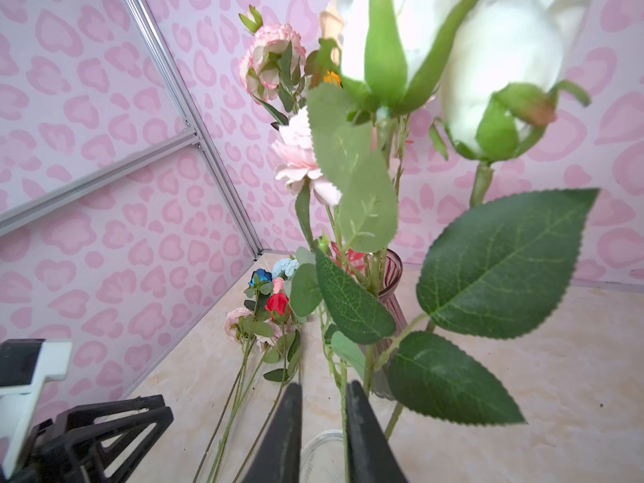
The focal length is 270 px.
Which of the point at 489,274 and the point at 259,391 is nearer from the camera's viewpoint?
the point at 489,274

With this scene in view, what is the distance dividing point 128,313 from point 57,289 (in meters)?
0.149

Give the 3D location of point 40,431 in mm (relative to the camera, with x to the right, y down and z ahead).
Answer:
(-254, 160, 241)

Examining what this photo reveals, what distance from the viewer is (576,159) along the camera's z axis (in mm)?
412

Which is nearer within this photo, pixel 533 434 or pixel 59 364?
pixel 59 364

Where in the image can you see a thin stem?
(343, 401)

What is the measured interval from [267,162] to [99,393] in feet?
2.171

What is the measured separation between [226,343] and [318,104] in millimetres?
618

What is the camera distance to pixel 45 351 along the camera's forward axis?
0.744 feet

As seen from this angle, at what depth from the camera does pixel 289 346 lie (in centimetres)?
54.8

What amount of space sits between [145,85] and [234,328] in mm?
602

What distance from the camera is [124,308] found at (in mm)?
663

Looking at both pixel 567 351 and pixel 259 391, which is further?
pixel 259 391

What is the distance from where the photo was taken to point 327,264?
0.423 ft

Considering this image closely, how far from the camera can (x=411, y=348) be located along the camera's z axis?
12.4 centimetres

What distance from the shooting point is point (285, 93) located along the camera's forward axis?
387 millimetres

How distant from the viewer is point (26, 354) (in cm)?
22.0

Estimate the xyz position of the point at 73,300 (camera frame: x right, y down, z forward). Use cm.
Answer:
(-54.1, 11.9, 58.5)
